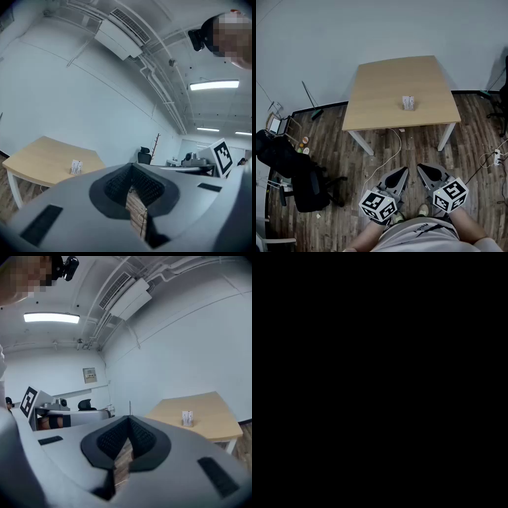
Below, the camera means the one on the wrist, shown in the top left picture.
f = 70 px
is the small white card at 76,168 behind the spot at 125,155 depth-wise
no
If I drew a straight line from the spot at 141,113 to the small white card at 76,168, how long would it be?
about 185cm
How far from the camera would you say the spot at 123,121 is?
about 170cm
